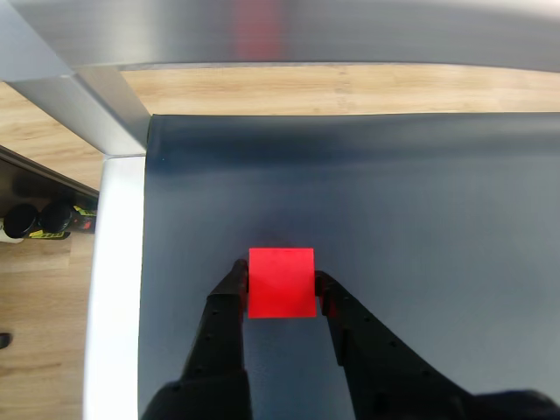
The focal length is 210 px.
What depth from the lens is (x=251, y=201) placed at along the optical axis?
173 millimetres

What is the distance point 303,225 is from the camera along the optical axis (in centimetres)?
17.1

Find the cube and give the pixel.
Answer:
[281,282]
